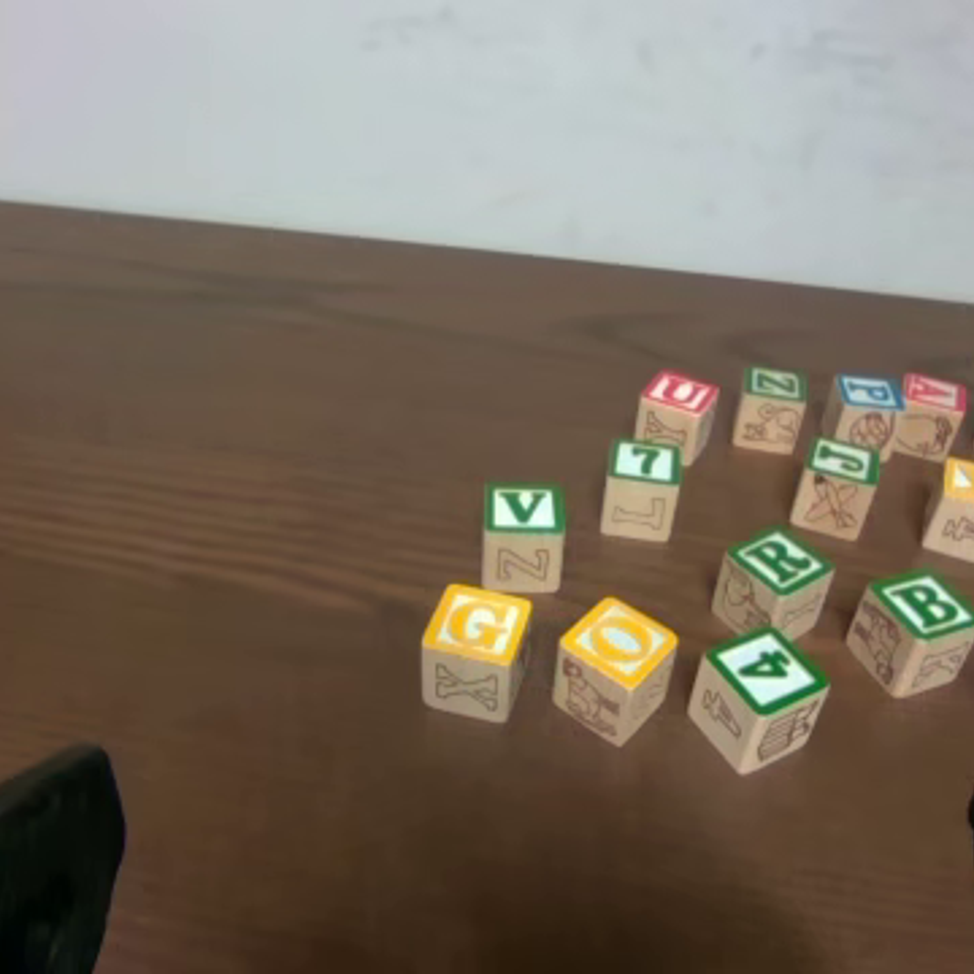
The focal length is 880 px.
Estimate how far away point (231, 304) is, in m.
0.52
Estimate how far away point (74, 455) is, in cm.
39.5
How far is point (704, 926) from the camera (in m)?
0.24
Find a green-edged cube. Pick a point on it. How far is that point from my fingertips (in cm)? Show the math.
Where the fingertips would meet: at (530, 798), depth ≈ 9.5 cm
Green-edged cube: at (758, 693), depth ≈ 27.2 cm
Forward = object depth - fingertip depth = 27.2 - 9.5 = 17.7 cm
Right of the fingertips ≈ 6.9 cm
Down from the fingertips ≈ 3.0 cm
Total distance = √(forward² + right² + down²) = √(17.7² + 6.9² + 3.0²) = 19.2 cm
